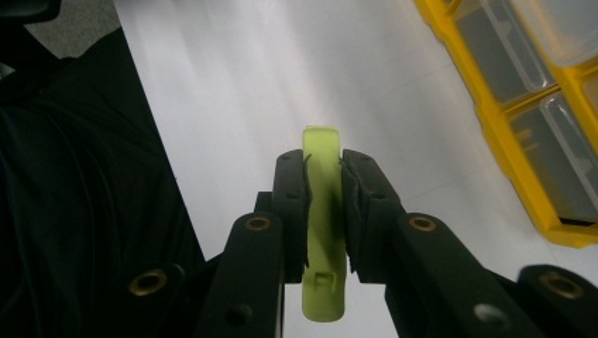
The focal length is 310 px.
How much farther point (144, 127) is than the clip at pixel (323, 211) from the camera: 31 centimetres.
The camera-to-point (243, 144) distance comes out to 36 centimetres.
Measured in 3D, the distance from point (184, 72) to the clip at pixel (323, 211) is 33 centimetres.
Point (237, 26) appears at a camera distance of 37 centimetres.
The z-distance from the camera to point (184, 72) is 37 centimetres.
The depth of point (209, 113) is 36 centimetres.
